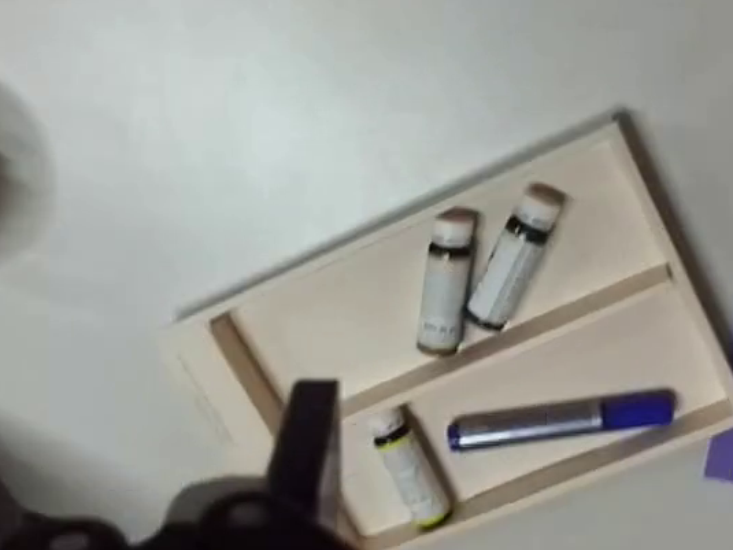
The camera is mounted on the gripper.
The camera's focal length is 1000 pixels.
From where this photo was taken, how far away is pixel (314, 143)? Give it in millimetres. 557 mm.
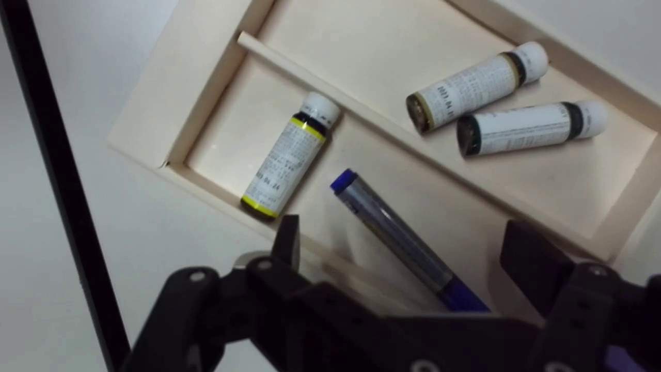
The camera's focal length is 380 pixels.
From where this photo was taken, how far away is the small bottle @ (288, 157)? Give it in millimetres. 211 mm.
